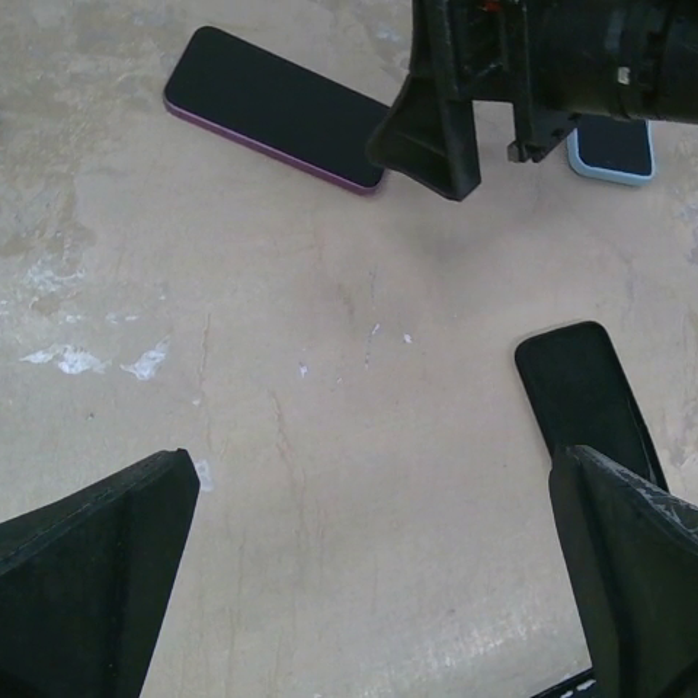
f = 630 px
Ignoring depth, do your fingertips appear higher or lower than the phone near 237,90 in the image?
lower
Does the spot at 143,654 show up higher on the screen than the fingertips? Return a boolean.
false
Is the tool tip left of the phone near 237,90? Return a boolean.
false
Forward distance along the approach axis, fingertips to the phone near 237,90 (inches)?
approx. 12.3 in
